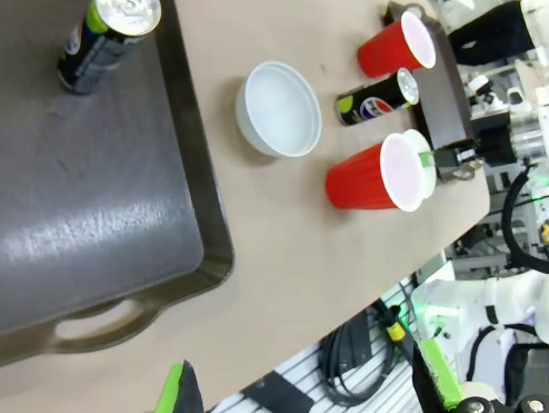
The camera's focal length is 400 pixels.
camera range to pixel column 63, row 23:
32.8 cm.
pixel column 168, row 353 depth (from camera):
37.7 cm.
pixel column 365, row 78 camera distance:
68.2 cm.
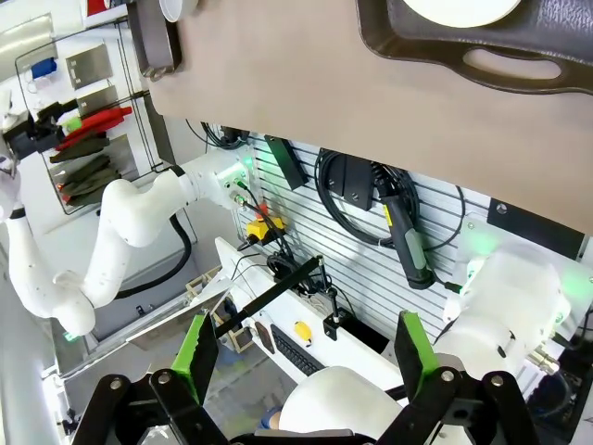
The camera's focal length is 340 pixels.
camera range to pixel column 543, row 63:
18.8 cm.
pixel column 346, row 98 depth (from camera):
37.2 cm.
pixel column 494, row 47 camera distance:
21.4 cm.
